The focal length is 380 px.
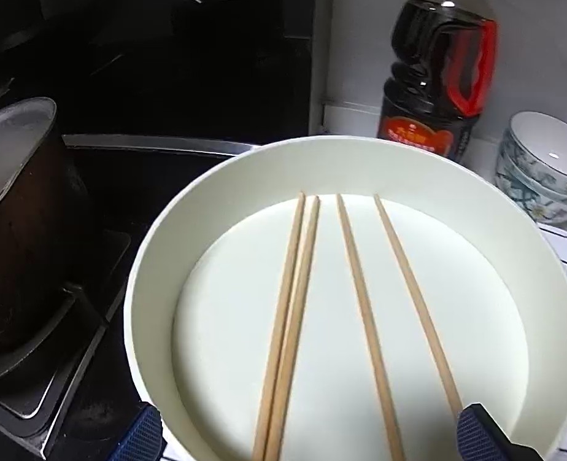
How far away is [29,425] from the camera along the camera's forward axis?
0.21 m

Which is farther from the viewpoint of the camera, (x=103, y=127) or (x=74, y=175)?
(x=103, y=127)

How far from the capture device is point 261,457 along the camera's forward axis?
18.5 cm

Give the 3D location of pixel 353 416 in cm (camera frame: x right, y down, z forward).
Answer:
(4.2, 11.1, 20.4)

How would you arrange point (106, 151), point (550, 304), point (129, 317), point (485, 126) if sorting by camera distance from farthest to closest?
1. point (106, 151)
2. point (485, 126)
3. point (550, 304)
4. point (129, 317)

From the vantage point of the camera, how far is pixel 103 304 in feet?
0.95

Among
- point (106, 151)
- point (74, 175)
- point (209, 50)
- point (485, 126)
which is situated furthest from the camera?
point (106, 151)

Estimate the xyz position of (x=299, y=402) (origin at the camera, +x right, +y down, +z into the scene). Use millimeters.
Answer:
(9, 104, 212)

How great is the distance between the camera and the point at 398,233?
312 mm

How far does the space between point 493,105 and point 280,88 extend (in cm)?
25.1

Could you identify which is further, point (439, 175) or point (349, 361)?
point (439, 175)

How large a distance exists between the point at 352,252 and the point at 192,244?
12.4cm

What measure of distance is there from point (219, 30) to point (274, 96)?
0.307 ft

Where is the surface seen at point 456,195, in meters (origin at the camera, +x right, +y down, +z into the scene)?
(0.147, -0.035, 0.300)

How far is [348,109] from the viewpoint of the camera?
452 millimetres

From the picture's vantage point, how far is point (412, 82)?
317 mm

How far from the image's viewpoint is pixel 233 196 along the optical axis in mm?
304

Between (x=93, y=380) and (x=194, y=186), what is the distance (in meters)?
0.17

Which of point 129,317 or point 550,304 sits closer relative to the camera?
point 129,317

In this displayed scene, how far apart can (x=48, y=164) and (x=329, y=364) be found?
0.23 metres

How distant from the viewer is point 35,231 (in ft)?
0.67

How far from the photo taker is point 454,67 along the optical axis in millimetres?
295

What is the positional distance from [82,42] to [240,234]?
34.6 centimetres
